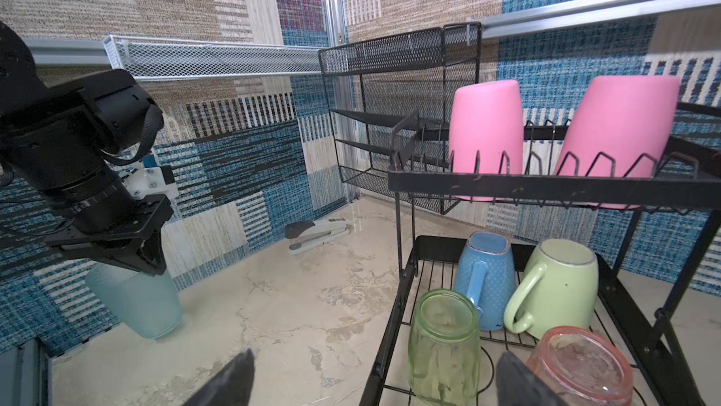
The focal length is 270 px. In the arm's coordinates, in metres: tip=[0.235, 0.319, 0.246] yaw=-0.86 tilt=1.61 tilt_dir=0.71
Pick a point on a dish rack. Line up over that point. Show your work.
Dish rack: pixel (684, 180)
Spot straight below the gripper: below the picture
Error right in the picture ≈ 0.203 m
Error up in the picture ≈ 0.106 m
Picture right, in the arm's axes = (cos(yaw), sin(yaw)) = (cos(-0.86), sin(-0.86)) = (0.652, -0.758)
Picture up, in the arm's axes = (-sin(yaw), cos(yaw)) = (0.758, 0.652)
Move = error right · picture right + error up · picture up = 0.203 · (0.652, -0.758) + 0.106 · (0.758, 0.652) = (0.213, -0.085) m
Target = tip + move = (0.235, 0.319) + (0.213, -0.085) = (0.448, 0.234) m
Length of the move = √(0.213² + (-0.085)²) = 0.229 m
Lined up already (within 0.02 m)? 0.229 ≥ 0.02, so no
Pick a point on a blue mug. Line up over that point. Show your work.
Blue mug: pixel (486, 276)
Spot straight below the gripper: below the picture
Error right in the picture ≈ 0.123 m
Error up in the picture ≈ 0.207 m
Picture right, in the arm's axes = (cos(yaw), sin(yaw)) = (cos(-0.86), sin(-0.86)) = (0.652, -0.758)
Picture up, in the arm's axes = (-sin(yaw), cos(yaw)) = (0.758, 0.652)
Move = error right · picture right + error up · picture up = 0.123 · (0.652, -0.758) + 0.207 · (0.758, 0.652) = (0.237, 0.042) m
Target = tip + move = (0.235, 0.319) + (0.237, 0.042) = (0.472, 0.361) m
Length of the move = √(0.237² + 0.042²) = 0.241 m
Lined up already (within 0.02 m)? 0.241 ≥ 0.02, so no
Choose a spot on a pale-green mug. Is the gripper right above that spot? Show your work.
Pale-green mug: pixel (552, 300)
Spot straight below the gripper: below the picture
Error right in the picture ≈ 0.194 m
Error up in the picture ≈ 0.187 m
Picture right, in the arm's axes = (cos(yaw), sin(yaw)) = (cos(-0.86), sin(-0.86)) = (0.652, -0.758)
Picture up, in the arm's axes = (-sin(yaw), cos(yaw)) = (0.758, 0.652)
Move = error right · picture right + error up · picture up = 0.194 · (0.652, -0.758) + 0.187 · (0.758, 0.652) = (0.268, -0.025) m
Target = tip + move = (0.235, 0.319) + (0.268, -0.025) = (0.503, 0.294) m
Length of the move = √(0.268² + (-0.025)²) = 0.269 m
Lined up (within 0.02 m)? 0.269 ≥ 0.02, so no
